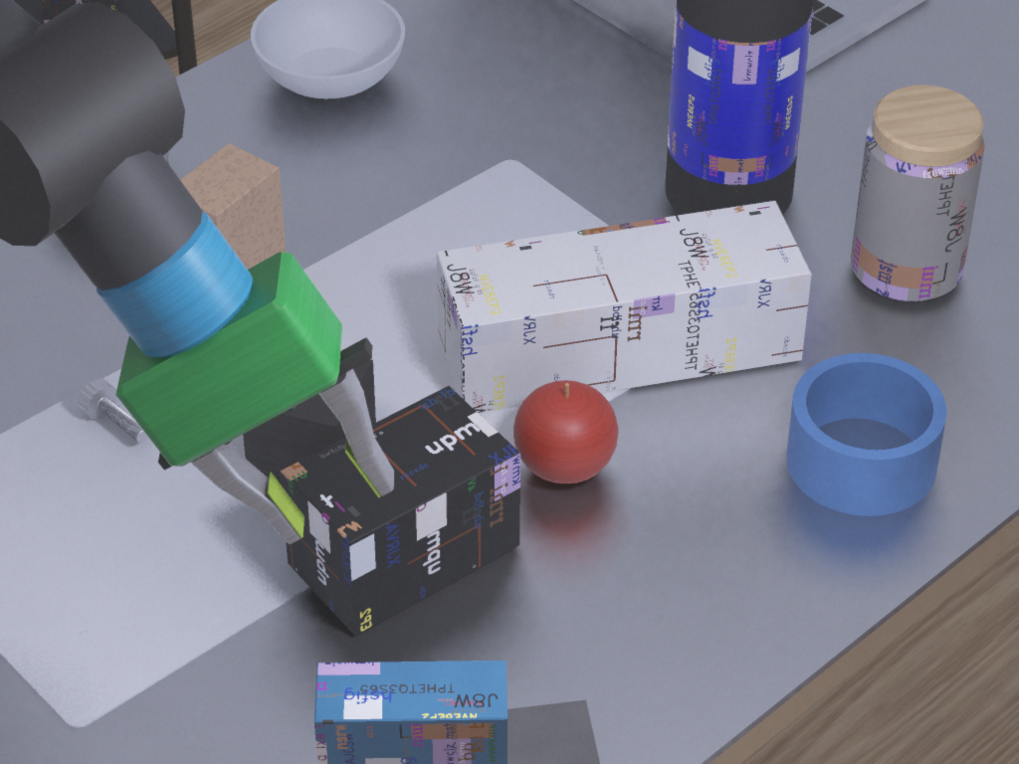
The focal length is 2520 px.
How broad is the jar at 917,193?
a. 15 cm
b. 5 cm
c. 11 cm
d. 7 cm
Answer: d.
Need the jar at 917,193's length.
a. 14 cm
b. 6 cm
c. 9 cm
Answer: a.
